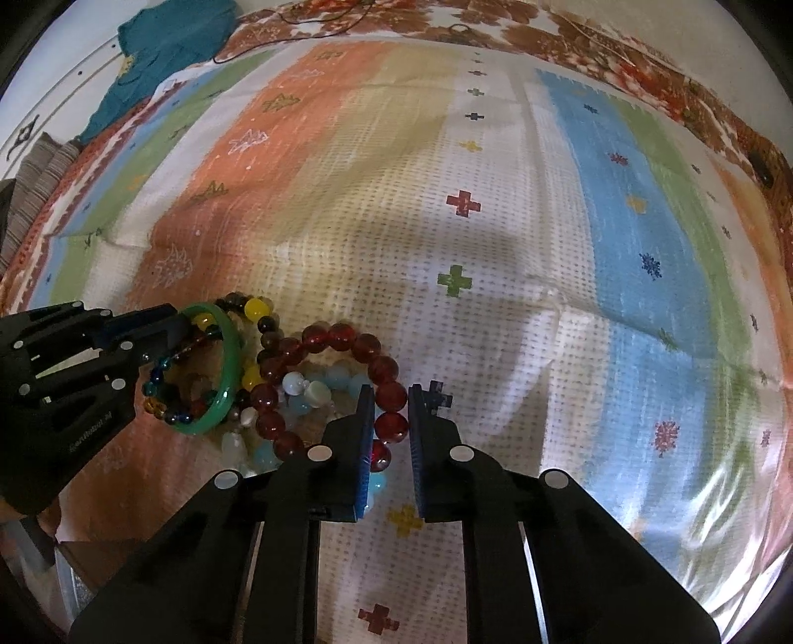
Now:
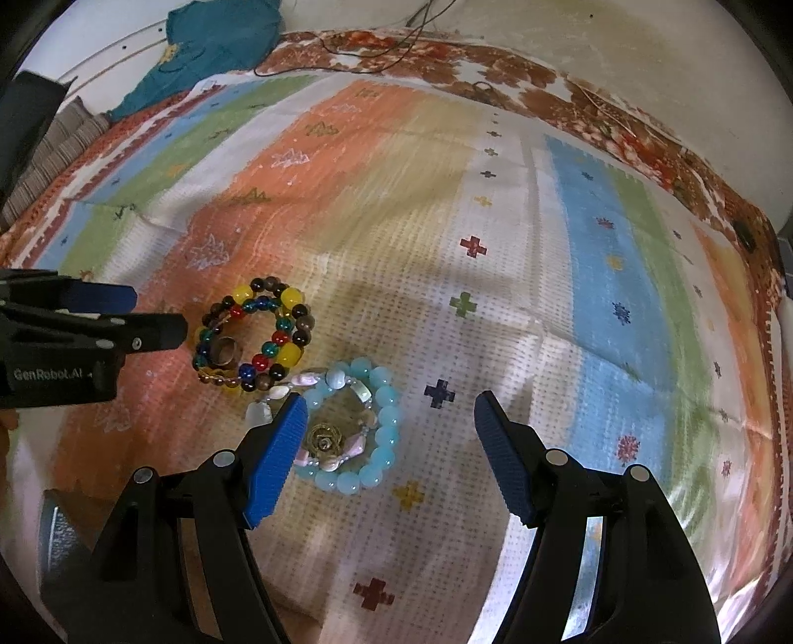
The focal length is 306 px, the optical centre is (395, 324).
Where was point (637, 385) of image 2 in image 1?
[675, 356]
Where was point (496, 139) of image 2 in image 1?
[480, 78]
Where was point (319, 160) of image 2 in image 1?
[278, 135]
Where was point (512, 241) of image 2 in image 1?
[512, 191]
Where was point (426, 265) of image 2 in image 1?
[404, 236]
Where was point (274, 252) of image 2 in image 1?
[233, 251]
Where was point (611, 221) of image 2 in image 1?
[625, 156]
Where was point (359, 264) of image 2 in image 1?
[323, 248]
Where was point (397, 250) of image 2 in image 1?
[367, 224]
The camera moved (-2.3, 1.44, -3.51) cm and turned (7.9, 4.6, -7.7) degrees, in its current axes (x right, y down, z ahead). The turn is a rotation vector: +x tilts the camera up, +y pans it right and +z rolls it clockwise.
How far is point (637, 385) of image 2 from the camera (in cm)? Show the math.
In image 1: (675, 356)
Lens distortion: too large to triangulate
Depth by eye ≈ 16.9 cm
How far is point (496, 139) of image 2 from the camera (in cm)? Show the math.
In image 1: (480, 78)
Lens distortion: too large to triangulate
Depth by eye ≈ 31.8 cm
